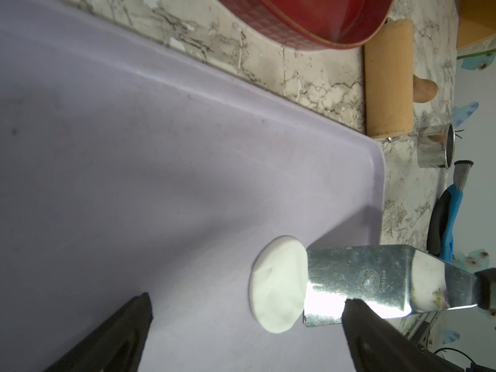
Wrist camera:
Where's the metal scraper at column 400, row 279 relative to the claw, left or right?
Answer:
right
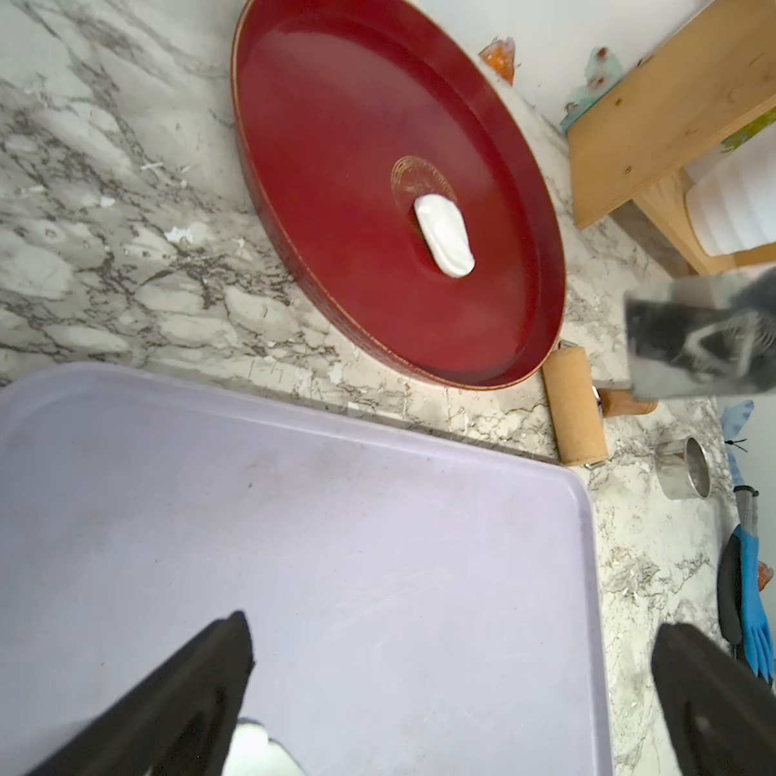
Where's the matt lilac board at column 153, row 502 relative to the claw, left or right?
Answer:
left
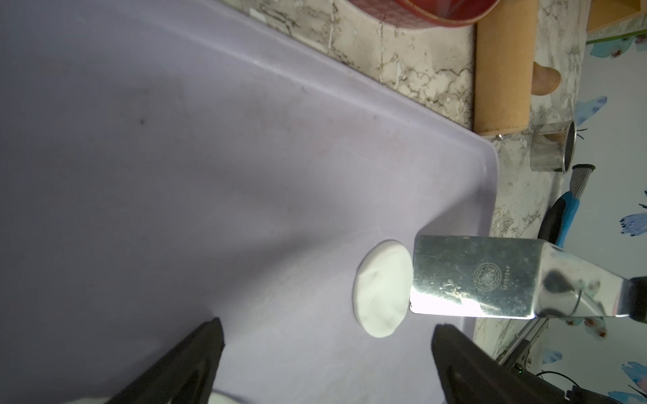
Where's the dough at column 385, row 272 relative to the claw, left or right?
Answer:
right
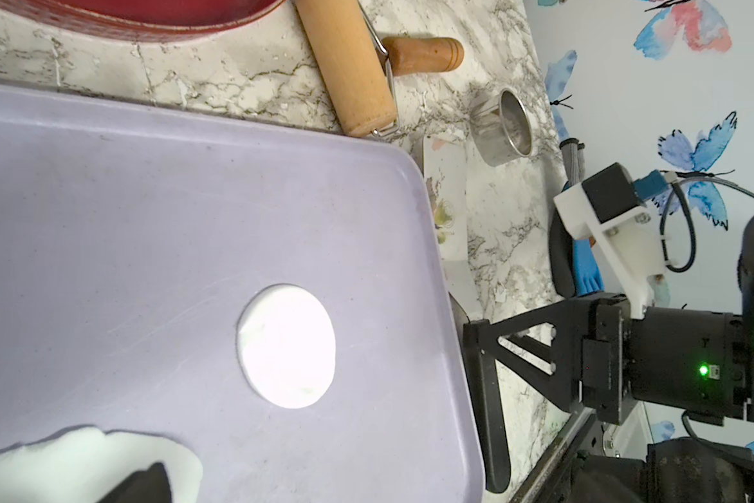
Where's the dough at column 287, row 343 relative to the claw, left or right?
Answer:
left
